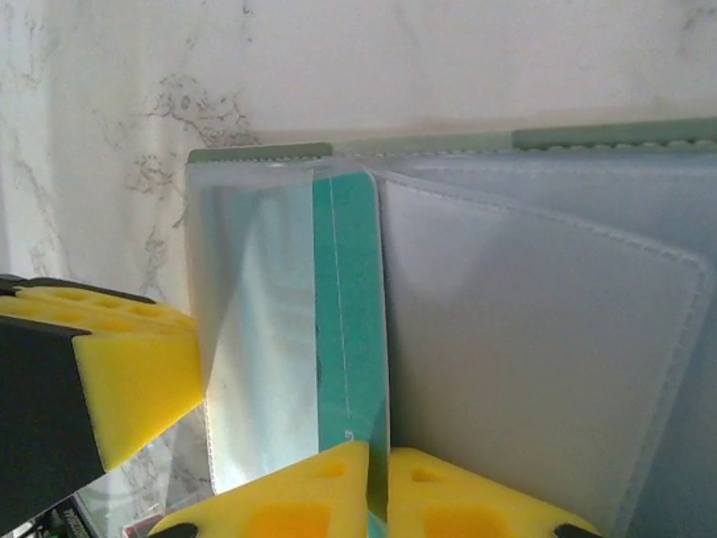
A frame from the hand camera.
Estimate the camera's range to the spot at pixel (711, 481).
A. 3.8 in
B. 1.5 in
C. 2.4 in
C
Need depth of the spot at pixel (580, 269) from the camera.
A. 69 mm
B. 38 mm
A
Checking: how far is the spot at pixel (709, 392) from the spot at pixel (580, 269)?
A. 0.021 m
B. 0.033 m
A
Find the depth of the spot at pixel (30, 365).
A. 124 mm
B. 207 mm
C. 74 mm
A
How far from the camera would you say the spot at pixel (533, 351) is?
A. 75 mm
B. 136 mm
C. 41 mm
A
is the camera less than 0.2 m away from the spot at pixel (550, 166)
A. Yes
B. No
A
